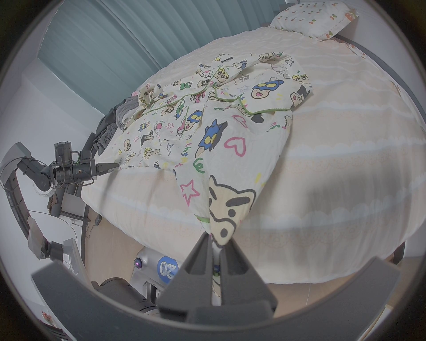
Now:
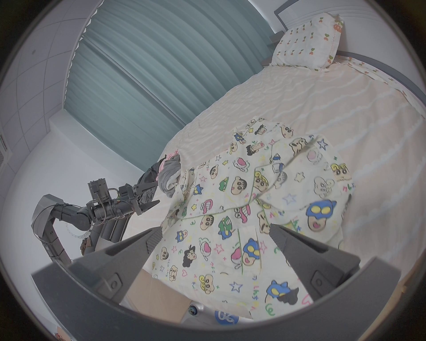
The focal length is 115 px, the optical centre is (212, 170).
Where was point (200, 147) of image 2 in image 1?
[167, 84]
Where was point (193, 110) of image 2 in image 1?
[173, 54]
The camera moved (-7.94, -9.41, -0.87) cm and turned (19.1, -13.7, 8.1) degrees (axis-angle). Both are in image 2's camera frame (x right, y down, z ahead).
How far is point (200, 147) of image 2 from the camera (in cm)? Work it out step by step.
Same point in image 1: (167, 84)
Lens distortion: too large to triangulate
Estimated depth ≈ 64.3 cm
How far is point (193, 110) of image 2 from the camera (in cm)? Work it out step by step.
Same point in image 1: (173, 54)
Lens distortion: too large to triangulate
Estimated depth ≈ 150.1 cm
